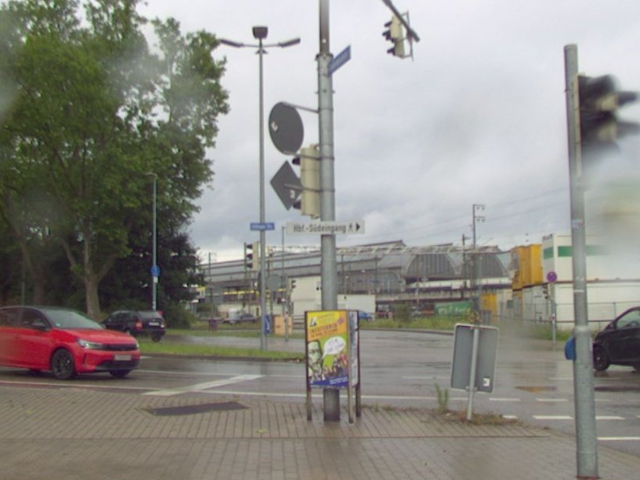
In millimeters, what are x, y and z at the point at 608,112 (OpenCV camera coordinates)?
(2267, -973, 6183)

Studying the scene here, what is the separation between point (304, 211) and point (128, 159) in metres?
36.8

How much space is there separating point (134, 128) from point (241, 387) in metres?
39.4

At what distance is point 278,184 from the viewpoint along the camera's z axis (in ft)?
29.2

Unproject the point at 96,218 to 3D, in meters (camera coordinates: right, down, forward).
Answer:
(-14.49, -1.31, 50.31)

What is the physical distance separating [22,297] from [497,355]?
185 ft

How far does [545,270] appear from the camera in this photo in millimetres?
47196

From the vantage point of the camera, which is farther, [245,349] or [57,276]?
[57,276]

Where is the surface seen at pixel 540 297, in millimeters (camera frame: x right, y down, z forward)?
(13644, 3512, 48065)

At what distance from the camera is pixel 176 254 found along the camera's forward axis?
5295 cm

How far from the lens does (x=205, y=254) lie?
2076 inches

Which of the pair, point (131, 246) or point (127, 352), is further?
point (131, 246)

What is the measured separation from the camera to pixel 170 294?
50.8 meters

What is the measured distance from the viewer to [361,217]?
898cm

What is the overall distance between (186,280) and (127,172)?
809cm

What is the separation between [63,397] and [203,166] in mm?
38845

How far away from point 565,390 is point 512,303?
47012mm

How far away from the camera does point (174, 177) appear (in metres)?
49.7

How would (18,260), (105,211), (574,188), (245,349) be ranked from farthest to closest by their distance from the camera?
1. (18,260)
2. (105,211)
3. (245,349)
4. (574,188)

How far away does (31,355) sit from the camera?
15.3m

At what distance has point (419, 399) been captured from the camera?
10638 millimetres

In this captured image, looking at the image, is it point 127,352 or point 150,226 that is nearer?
point 127,352

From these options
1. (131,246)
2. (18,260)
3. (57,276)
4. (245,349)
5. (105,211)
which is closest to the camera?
(245,349)
